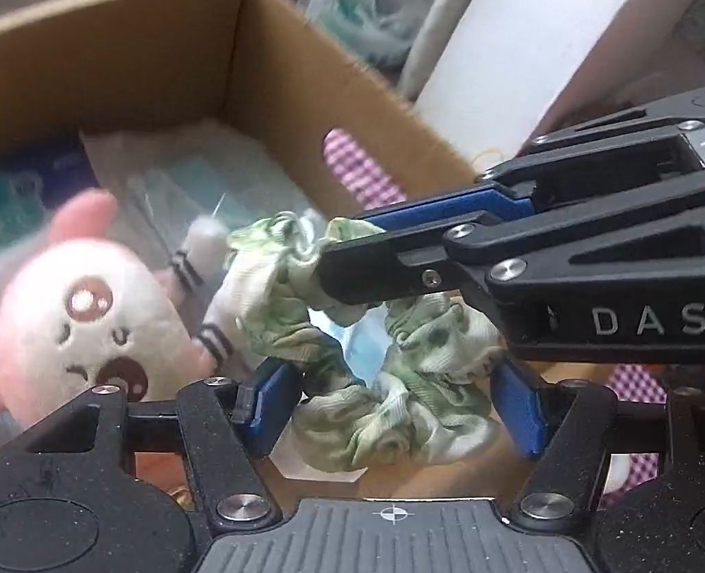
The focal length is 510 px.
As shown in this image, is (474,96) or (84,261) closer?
(84,261)

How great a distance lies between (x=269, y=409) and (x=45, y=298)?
10.9 cm

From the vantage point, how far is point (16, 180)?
221 mm

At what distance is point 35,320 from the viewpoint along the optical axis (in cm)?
16.1

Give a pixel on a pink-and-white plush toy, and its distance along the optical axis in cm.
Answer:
(81,315), 16.7 cm

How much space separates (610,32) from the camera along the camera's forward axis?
76.3 centimetres

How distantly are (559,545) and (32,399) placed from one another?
0.18 m

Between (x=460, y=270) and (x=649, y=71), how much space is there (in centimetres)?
132.0

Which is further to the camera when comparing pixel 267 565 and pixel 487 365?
pixel 487 365

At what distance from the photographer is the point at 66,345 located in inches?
6.40

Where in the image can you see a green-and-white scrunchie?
(395, 370)

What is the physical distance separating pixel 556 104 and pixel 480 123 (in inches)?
7.45

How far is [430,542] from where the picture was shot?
0.06 metres

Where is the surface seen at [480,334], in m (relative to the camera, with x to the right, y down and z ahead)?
(0.033, 0.013, 0.130)

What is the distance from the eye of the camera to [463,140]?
1.11 meters

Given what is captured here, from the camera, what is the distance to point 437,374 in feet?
0.43

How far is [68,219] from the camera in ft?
0.64

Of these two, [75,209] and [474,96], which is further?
[474,96]

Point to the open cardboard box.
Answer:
(53, 42)

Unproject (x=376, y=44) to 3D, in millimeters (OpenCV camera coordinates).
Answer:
(49, -570, 1117)
